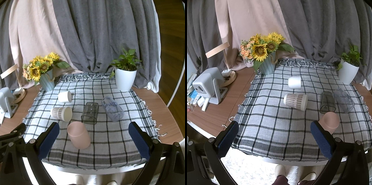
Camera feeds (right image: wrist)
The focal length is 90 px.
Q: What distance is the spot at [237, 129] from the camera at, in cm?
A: Seen from the camera, the spot at [237, 129] lies at a depth of 9.2 cm.
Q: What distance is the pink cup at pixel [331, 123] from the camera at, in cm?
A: Seen from the camera, the pink cup at pixel [331, 123] lies at a depth of 20.6 cm.
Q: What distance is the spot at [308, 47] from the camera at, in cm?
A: Seen from the camera, the spot at [308, 47] lies at a depth of 53.8 cm.
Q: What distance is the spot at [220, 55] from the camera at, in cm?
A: Seen from the camera, the spot at [220, 55] lies at a depth of 65.5 cm.
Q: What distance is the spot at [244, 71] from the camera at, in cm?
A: Seen from the camera, the spot at [244, 71] lies at a depth of 67.7 cm.
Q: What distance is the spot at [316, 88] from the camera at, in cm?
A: Seen from the camera, the spot at [316, 88] lies at a depth of 46.4 cm.
